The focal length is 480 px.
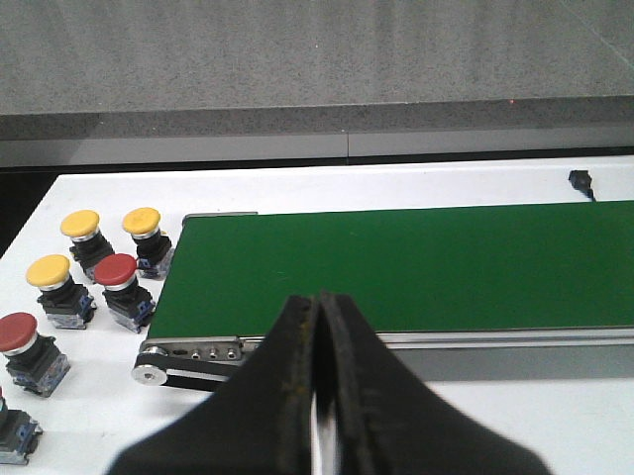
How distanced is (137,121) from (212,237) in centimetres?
25.5

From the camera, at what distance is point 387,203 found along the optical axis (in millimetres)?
611

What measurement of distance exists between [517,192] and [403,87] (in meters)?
0.198

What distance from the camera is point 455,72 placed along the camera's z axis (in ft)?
2.177

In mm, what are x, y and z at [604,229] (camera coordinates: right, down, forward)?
(269, 13, 459)

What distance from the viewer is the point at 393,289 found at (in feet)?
1.377

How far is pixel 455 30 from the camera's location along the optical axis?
2.568 feet

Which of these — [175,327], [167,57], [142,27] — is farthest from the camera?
[142,27]

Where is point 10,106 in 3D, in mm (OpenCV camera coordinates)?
(-411, -146, 655)

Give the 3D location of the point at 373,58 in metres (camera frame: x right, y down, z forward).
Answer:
(0.082, -0.230, 0.715)

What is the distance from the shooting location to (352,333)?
0.095 metres

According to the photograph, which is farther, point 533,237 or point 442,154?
point 442,154

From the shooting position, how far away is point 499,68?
0.663m

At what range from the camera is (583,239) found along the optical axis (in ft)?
1.474

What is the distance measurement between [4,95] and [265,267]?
502 millimetres

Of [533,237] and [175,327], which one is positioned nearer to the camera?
[175,327]

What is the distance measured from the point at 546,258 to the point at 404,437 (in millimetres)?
419

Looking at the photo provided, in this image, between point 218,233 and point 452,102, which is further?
point 452,102

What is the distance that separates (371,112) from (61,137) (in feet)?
1.374

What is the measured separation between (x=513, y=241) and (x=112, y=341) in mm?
395

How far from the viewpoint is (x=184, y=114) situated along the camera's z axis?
2.077 feet

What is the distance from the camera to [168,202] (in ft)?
2.090

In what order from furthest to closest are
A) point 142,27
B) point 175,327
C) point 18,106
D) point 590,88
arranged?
point 142,27 → point 18,106 → point 590,88 → point 175,327
